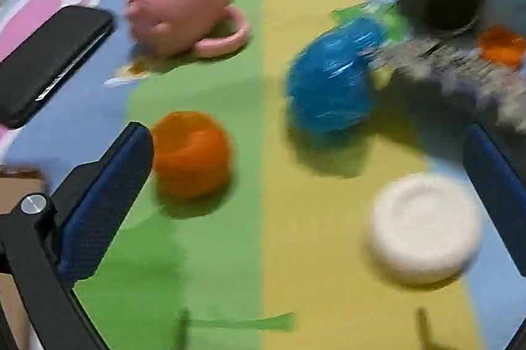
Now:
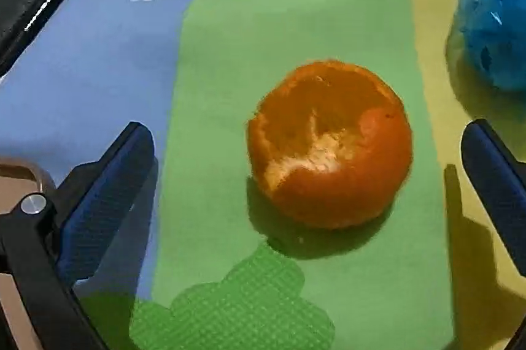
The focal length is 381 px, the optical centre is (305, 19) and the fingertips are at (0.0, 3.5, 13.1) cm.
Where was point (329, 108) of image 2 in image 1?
[180, 130]
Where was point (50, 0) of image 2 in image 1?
[55, 83]
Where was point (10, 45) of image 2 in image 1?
[28, 108]
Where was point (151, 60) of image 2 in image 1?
[113, 120]
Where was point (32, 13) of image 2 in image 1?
[43, 90]
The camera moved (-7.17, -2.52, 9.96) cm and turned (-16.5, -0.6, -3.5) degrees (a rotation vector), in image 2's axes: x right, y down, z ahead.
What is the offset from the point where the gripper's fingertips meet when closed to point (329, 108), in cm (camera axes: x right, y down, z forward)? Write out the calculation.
Match in image 1: (180, 130)
Lens distortion: too large to triangulate
Depth by eye ~ 9.8 cm
Right of the camera = (x - centre x) * depth / focal length = (329 - 305) * 9.8 / 381 = 0.6 cm
Down from the camera = (y - centre y) * depth / focal length = (108 - 19) * 9.8 / 381 = 2.3 cm
From the fingertips = (right, down, depth) - fingertips = (0.6, 2.3, 9.8) - (0.0, 3.5, 13.1) = (0.6, -1.2, -3.3) cm
If I closed now, would that point be between the fingertips? no
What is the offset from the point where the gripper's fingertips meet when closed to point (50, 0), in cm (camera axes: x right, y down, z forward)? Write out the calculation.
Match in image 1: (55, 83)
Lens distortion: too large to triangulate
Depth by eye ~ 16.0 cm
Right of the camera ~ -12.9 cm
Down from the camera ~ -1.0 cm
From the fingertips = (right, down, depth) - fingertips = (-12.9, -1.0, 16.0) - (0.0, 3.5, 13.1) = (-12.9, -4.5, 2.9) cm
If I closed now, would that point be between the fingertips? no
